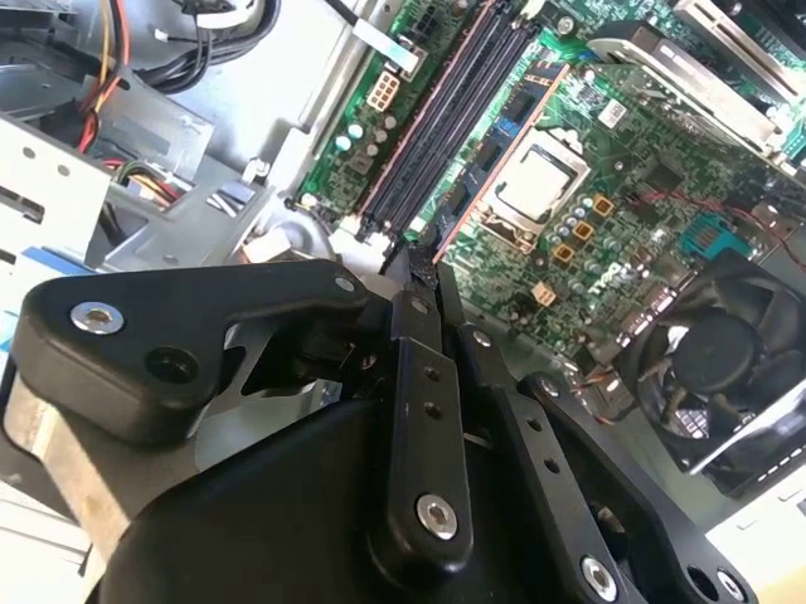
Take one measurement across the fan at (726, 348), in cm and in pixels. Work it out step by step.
Real span ≈ 9.0 cm
Edge pixels: (651, 419), (788, 291)
Span in the image = √((788 − 651)² + (419 − 291)²) = 187 px
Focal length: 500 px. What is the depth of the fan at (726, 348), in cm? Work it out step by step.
Depth = focal length × real span / span in the image = 500 × 9.0 / 187 = 24.1 cm
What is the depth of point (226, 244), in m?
0.228
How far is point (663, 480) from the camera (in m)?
0.266
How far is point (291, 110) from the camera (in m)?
0.297
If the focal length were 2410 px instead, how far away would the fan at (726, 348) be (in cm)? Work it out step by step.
Depth = focal length × real span / span in the image = 2410 × 9.0 / 187 = 116.0 cm
